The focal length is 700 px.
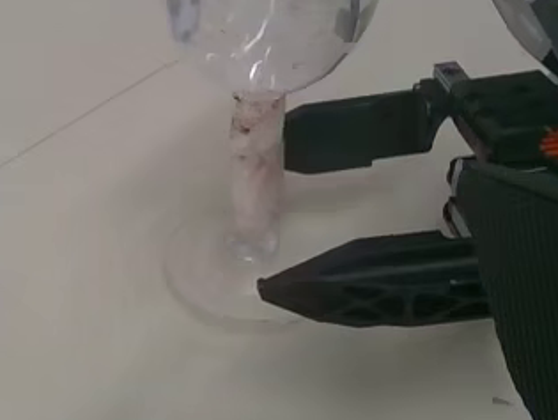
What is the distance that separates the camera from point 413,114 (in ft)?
0.886

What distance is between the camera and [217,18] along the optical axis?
186mm

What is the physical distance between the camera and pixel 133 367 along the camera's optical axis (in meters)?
0.236

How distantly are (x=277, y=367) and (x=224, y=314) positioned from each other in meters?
0.028

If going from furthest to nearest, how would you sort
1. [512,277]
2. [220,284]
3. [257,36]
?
[220,284] > [257,36] > [512,277]

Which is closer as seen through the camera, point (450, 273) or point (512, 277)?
point (512, 277)

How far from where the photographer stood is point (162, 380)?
233 millimetres

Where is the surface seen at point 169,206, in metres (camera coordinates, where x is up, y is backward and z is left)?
(0.001, -0.292, 0.046)

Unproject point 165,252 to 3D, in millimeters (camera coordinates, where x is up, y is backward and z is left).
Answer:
(-17, -274, 44)

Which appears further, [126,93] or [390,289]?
[126,93]

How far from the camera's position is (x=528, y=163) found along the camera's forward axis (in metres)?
0.206

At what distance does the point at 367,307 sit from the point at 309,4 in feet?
0.271

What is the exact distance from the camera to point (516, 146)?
206 mm

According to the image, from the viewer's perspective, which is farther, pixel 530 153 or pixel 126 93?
pixel 126 93

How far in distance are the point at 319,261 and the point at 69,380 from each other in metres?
0.094

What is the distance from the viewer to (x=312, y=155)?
273 millimetres

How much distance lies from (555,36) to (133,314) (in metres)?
0.161

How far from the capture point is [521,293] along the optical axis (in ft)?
0.301

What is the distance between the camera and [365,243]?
0.207 meters

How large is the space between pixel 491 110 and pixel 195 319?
0.120 m

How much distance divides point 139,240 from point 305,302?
100 millimetres

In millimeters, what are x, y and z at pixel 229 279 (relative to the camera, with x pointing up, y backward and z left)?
(-26, -266, 19)

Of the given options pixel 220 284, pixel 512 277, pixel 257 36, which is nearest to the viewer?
pixel 512 277
